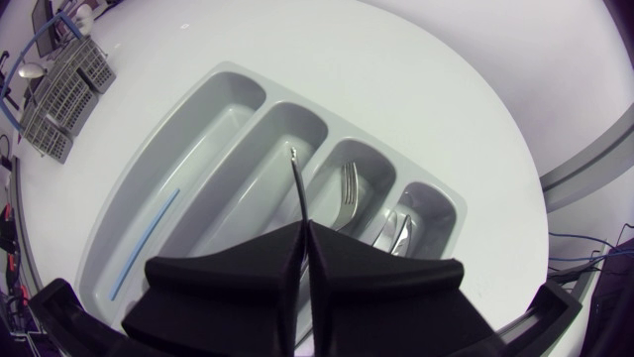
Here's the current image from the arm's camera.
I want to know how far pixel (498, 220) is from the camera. Around 20.8 centimetres.
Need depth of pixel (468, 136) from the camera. Around 25.5 centimetres.
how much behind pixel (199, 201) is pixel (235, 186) Around 4.0 centimetres.
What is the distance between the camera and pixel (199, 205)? Around 17.1 centimetres.
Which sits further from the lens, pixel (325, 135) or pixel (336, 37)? Pixel (336, 37).
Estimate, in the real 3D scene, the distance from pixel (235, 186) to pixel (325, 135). Around 9.8 centimetres.
